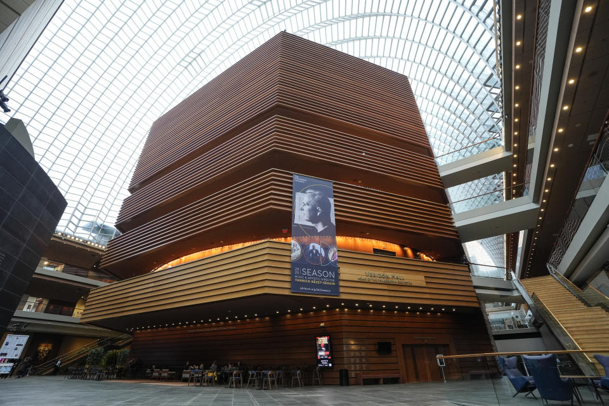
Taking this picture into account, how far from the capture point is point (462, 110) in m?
26.0

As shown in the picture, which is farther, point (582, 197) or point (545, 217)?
point (545, 217)

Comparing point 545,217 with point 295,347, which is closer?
point 295,347

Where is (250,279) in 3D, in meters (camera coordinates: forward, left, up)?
(9.07, 1.56, -2.22)

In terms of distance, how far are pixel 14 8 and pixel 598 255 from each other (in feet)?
60.6

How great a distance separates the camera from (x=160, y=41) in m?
25.7

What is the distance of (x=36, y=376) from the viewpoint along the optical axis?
1670 cm

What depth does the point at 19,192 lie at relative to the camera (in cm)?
945

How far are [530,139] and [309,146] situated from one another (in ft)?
34.8

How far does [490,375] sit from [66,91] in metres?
31.7

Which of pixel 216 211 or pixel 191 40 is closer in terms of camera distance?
pixel 216 211

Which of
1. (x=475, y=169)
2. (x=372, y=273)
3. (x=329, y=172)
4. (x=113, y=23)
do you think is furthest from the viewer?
(x=113, y=23)

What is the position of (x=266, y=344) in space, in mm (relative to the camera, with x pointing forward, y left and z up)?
(12477, 1532, -5660)

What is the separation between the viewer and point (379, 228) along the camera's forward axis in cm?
1184

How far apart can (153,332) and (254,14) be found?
79.1ft

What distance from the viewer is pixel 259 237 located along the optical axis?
1238 cm

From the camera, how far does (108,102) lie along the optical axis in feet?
89.6

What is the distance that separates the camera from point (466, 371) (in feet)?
19.1

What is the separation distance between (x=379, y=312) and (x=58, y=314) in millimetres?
22755

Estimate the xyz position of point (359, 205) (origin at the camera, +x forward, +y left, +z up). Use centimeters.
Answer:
(1163, -204, -8)

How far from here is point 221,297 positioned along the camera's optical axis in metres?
9.52

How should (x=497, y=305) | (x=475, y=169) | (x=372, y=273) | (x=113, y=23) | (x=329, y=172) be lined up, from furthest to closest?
(x=497, y=305)
(x=113, y=23)
(x=475, y=169)
(x=329, y=172)
(x=372, y=273)

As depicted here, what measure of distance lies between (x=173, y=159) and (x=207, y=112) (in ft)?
10.0
